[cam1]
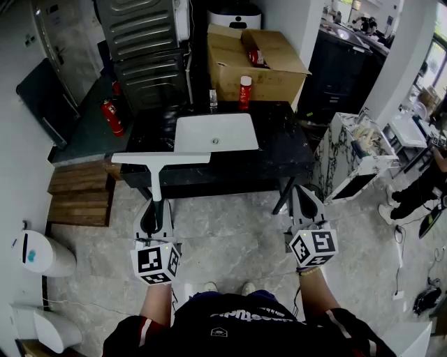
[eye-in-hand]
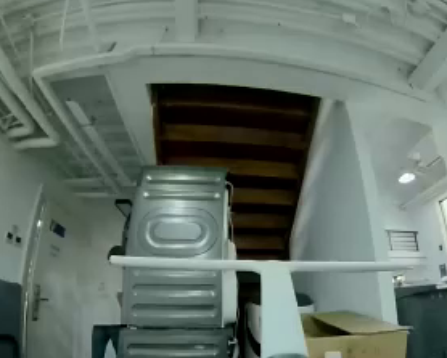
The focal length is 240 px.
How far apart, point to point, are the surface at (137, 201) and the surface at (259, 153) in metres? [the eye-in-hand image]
1.14 metres
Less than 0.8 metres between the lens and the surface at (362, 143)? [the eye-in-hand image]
no
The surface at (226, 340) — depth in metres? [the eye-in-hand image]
0.91 metres
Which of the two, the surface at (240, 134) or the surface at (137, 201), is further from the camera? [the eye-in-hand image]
the surface at (240, 134)
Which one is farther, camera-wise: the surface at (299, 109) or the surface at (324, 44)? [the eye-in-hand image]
the surface at (299, 109)
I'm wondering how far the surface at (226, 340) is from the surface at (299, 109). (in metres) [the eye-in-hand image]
1.67 metres
